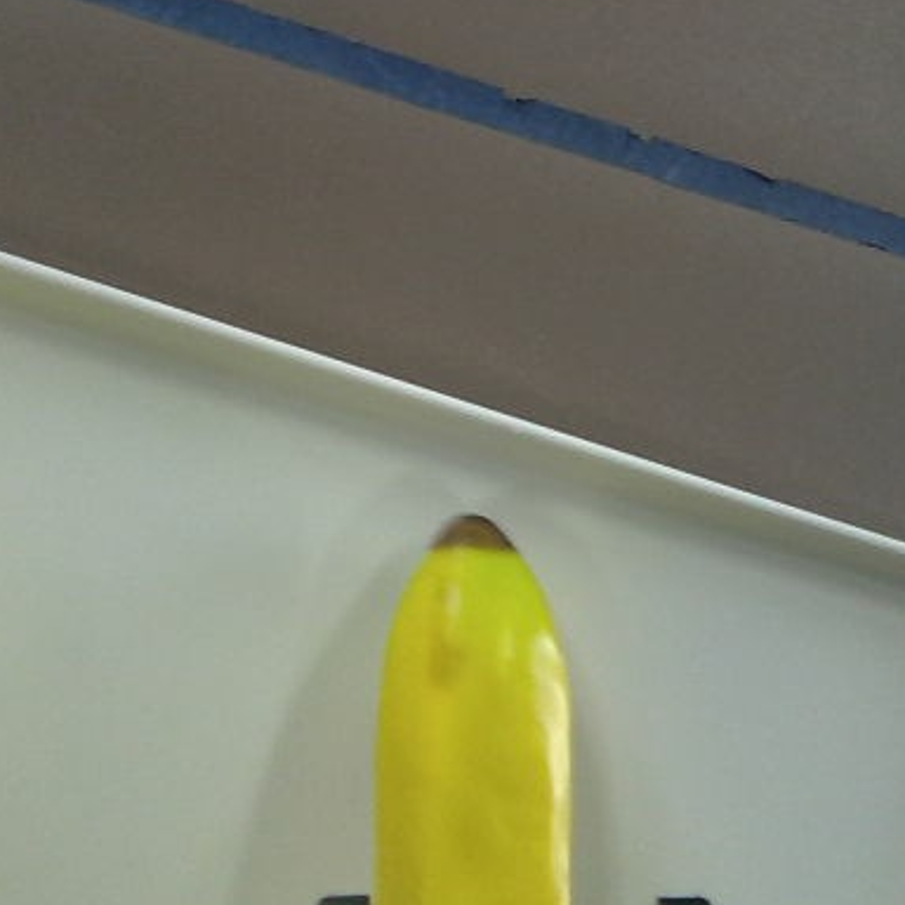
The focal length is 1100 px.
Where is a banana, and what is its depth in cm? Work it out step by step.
Pixel: (474, 705)
Endpoints: (380, 723), (569, 723)
Size in the image = 569 - 380 = 189 px
Actual size: about 3.4 cm
Distance from the camera = focal length * actual size / size in the image = 1100 * 3.4 / 189 = 19.8 cm
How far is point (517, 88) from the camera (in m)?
0.248
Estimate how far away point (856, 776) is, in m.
0.244
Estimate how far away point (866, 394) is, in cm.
25.9
